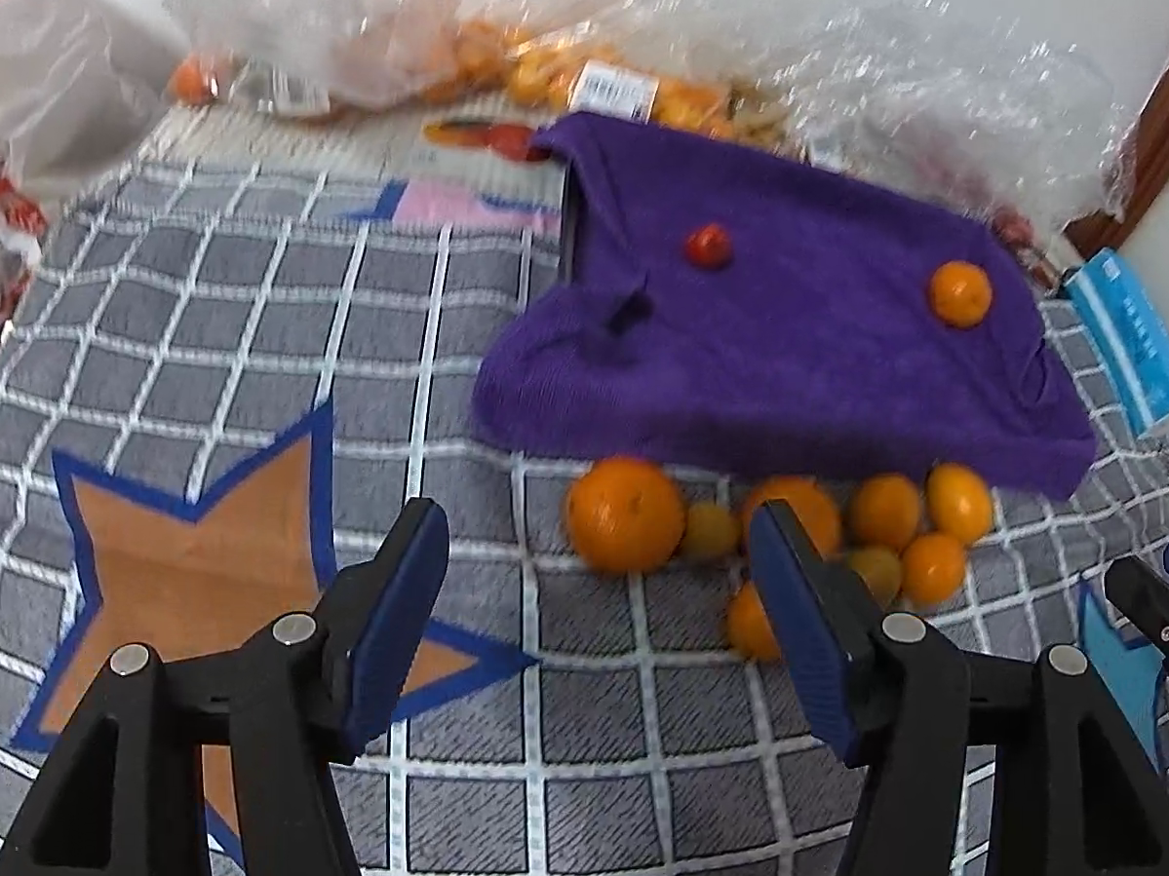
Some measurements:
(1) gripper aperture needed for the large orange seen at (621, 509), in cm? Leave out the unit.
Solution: 4.1
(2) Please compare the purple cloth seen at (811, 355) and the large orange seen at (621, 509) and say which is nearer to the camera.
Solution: large orange
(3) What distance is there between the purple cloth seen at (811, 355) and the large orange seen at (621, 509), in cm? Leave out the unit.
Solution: 15.2
